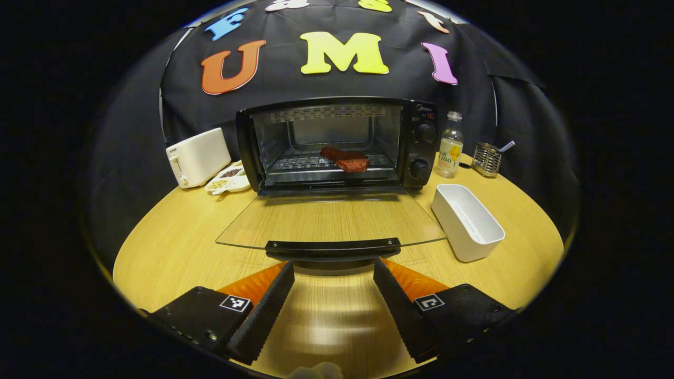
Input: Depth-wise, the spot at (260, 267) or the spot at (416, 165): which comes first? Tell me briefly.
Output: The spot at (260, 267), by the look of it.
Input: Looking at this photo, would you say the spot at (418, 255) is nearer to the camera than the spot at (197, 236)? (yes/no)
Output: yes
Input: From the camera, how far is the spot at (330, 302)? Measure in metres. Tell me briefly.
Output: Around 0.137 m.
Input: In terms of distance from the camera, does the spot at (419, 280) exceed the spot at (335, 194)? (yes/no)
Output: no
